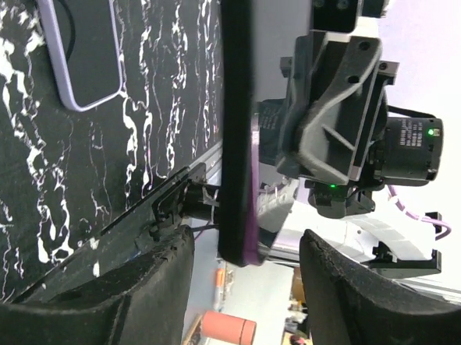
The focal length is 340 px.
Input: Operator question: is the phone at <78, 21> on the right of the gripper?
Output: nope
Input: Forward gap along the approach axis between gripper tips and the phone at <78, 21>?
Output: About 194 millimetres.
